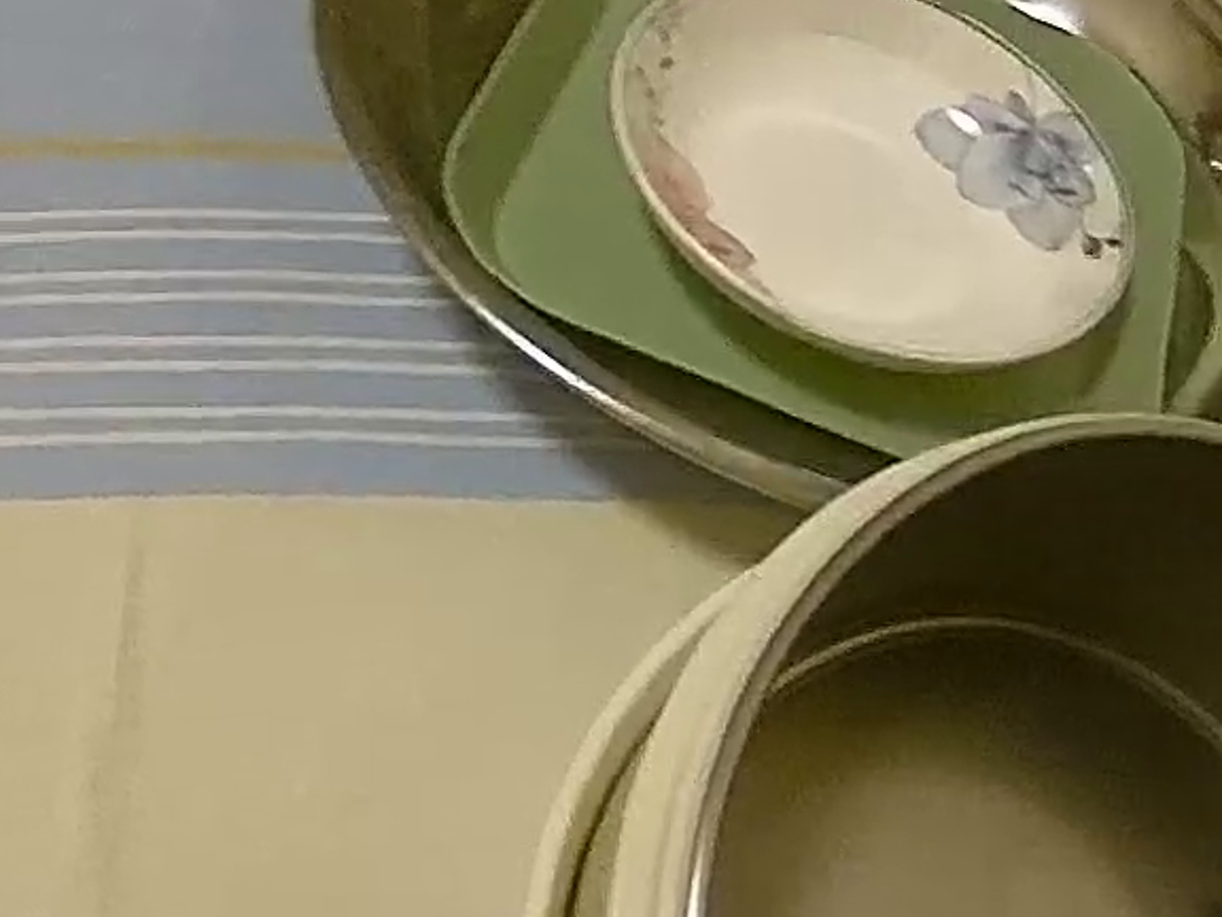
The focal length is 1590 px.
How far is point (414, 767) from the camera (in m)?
0.23
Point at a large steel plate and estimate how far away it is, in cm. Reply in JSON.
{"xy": [1208, 9], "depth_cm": 32.3}
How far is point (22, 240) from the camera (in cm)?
26.0
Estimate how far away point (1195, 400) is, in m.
0.28
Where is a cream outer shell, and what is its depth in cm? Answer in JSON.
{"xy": [1125, 752], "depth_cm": 18.7}
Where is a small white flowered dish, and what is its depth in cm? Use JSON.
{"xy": [866, 183], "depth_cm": 30.7}
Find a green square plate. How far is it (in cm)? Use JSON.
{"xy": [561, 136], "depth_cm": 28.5}
